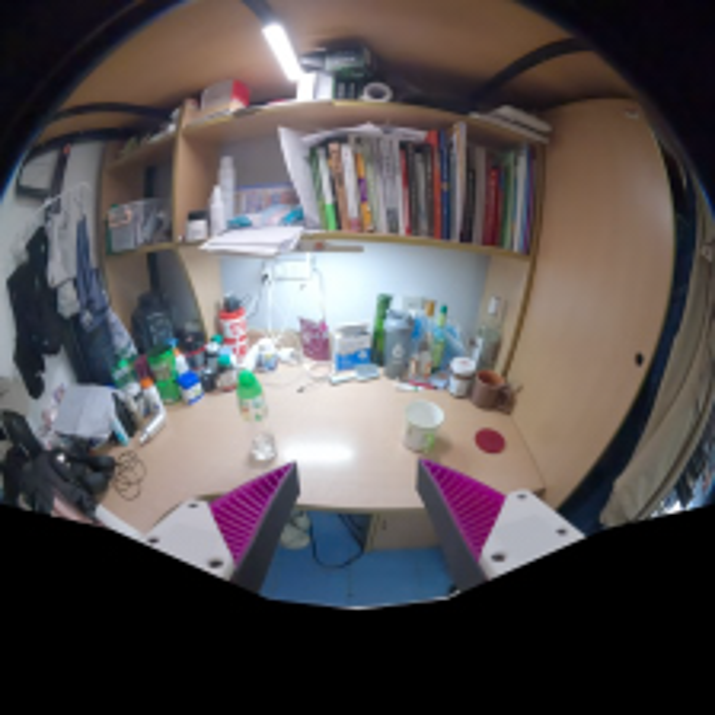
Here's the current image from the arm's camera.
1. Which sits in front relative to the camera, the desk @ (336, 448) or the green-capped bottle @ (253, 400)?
The green-capped bottle
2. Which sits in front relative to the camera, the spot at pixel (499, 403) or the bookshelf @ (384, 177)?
The bookshelf @ (384, 177)
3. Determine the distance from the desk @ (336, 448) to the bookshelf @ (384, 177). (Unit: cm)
67.7 cm
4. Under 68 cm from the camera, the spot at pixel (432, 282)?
No
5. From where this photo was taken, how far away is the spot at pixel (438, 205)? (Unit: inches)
23.3 in
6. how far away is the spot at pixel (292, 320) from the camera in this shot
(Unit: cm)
111.1 cm
